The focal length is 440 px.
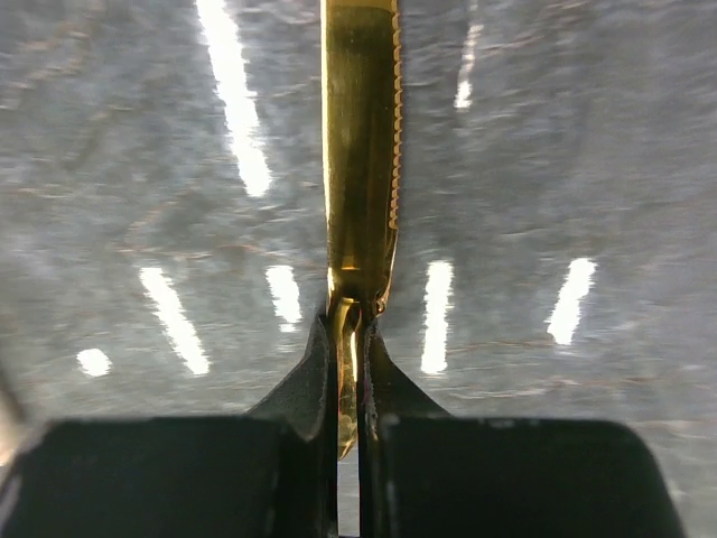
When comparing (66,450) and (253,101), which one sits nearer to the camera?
(66,450)

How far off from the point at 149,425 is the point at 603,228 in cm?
12.2

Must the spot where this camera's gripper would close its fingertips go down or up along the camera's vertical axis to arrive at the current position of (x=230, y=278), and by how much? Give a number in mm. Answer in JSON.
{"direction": "up", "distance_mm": 18}

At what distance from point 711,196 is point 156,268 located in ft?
0.517

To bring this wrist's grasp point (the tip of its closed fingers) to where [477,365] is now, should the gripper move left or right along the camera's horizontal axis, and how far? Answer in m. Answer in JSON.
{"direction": "right", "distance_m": 0.047}

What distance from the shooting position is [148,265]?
0.137 m

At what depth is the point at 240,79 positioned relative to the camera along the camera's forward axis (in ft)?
0.320

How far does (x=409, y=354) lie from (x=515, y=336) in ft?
0.124

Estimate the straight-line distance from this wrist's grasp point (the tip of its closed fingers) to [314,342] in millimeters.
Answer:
26

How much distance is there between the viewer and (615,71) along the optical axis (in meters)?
0.092

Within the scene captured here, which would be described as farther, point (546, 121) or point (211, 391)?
point (211, 391)

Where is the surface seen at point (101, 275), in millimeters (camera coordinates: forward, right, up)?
(141, -83, -2)

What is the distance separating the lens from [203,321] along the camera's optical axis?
0.154 metres

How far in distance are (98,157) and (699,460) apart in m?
0.273

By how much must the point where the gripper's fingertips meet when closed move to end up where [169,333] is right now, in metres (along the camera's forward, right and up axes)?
(0.011, -0.066, -0.002)

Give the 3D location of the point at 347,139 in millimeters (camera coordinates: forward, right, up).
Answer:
(103, -2, 31)

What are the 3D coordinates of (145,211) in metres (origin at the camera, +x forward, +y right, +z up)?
(0.123, -0.060, 0.017)

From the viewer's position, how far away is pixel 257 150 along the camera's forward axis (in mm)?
109

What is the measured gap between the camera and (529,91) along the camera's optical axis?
0.315 ft

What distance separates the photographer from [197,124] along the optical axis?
0.345 feet

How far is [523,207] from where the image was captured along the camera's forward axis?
11.6cm

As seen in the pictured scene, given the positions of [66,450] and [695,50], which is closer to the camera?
[66,450]

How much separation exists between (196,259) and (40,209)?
0.147 feet

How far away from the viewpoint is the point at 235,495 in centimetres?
3.1

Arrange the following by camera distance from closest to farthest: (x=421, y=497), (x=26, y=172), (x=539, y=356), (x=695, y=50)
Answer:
1. (x=421, y=497)
2. (x=695, y=50)
3. (x=26, y=172)
4. (x=539, y=356)

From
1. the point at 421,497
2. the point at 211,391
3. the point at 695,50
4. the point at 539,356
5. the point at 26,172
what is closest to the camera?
the point at 421,497

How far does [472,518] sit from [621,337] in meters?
0.145
